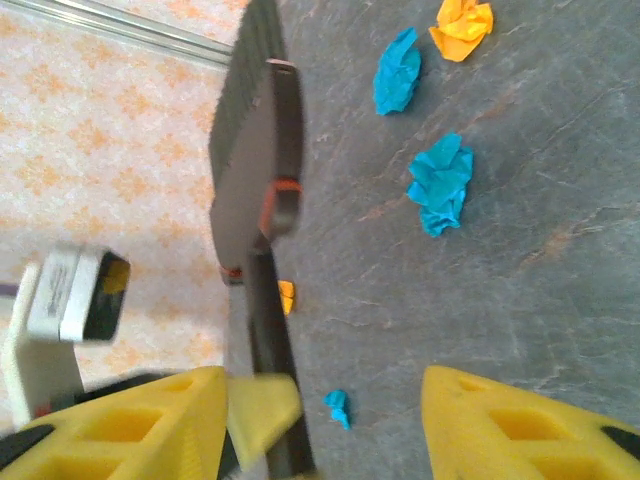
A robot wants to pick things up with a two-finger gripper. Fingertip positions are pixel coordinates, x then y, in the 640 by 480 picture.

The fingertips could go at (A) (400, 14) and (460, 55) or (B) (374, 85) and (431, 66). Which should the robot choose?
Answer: B

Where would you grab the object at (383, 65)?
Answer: [[369, 90], [438, 71]]

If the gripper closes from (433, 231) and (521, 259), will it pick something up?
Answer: No

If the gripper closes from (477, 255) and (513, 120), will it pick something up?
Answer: No

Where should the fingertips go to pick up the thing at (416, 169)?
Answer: [[419, 149], [493, 204]]

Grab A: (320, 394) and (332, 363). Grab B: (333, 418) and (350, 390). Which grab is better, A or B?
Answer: B

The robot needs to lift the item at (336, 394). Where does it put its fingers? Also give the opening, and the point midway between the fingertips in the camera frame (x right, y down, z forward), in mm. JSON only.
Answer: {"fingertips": [[329, 419], [353, 387]], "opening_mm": 59, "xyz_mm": [17, 168, 390]}

